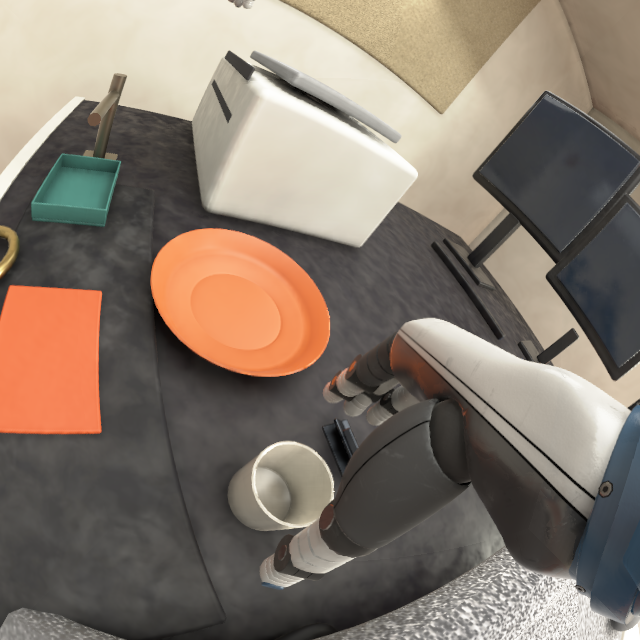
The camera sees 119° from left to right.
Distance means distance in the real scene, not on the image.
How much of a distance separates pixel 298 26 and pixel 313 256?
1348 millimetres

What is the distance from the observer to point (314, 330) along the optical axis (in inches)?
19.18

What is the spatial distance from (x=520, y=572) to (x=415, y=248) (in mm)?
1152

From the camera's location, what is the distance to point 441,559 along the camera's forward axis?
350mm

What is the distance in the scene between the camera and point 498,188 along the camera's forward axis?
1.365m

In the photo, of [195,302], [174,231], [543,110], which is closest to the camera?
[195,302]

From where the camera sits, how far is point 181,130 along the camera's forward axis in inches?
31.17

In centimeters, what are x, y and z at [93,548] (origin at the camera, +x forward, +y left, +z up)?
(16.3, 19.6, -19.8)

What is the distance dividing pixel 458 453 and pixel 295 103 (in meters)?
0.570

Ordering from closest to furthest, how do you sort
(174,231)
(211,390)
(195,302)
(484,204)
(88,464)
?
(88,464) < (211,390) < (195,302) < (174,231) < (484,204)

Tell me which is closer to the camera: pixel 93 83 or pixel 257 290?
pixel 257 290

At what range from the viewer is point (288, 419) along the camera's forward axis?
0.393 m

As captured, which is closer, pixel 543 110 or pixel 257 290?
pixel 257 290

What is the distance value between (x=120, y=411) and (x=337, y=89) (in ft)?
6.018

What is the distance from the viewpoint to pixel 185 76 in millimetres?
1066

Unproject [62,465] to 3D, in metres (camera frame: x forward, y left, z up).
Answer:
(0.191, 0.238, -0.134)

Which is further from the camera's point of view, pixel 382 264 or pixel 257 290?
pixel 382 264

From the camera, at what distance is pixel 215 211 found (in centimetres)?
57.8

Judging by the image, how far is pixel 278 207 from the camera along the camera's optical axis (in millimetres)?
630

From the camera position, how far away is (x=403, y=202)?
2.369 metres

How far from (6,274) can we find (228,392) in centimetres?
34.6

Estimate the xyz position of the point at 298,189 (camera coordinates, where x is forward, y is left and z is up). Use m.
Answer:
(0.609, 0.045, 0.275)

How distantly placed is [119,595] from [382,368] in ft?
0.975
